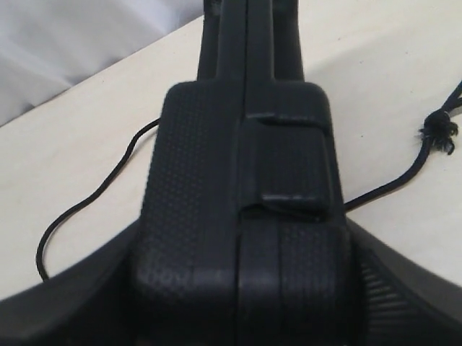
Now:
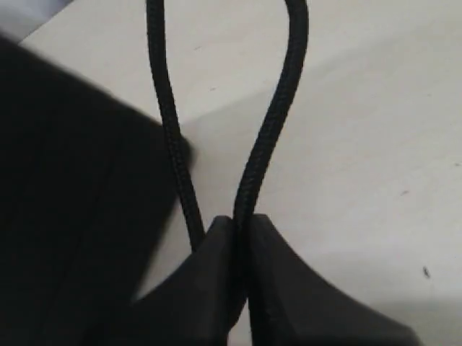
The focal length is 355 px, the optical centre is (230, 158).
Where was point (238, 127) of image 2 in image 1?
[402, 81]
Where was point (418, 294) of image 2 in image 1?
out of view
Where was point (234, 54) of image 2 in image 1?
[386, 40]
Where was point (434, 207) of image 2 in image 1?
out of view
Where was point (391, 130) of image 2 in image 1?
out of view
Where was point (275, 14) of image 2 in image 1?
[413, 16]
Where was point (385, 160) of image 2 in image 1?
out of view
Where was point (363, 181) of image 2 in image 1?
out of view
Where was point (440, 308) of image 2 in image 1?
out of view
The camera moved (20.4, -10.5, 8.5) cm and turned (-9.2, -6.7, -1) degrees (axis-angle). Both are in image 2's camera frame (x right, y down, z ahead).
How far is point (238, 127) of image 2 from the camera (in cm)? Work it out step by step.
Same point in image 1: (402, 81)
Lens distortion: small
Without the rotation = (402, 81) rotated by (9.2, 6.7, 1) degrees = (470, 15)
Shift in x = 470 − 238 = 232 px
Pixels from centre = 470 − 230 = 240 px
Depth = (focal length × move right − pixels from centre × move ahead) ÷ shift = (355 × 20.4 − 240 × 8.5) ÷ 232 = (7242 − 2040) ÷ 232 = 5202 ÷ 232 = 22.4 cm
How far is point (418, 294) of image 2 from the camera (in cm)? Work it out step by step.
Same point in image 1: out of view, so can't triangulate
Depth by eye ≈ 15.6 cm
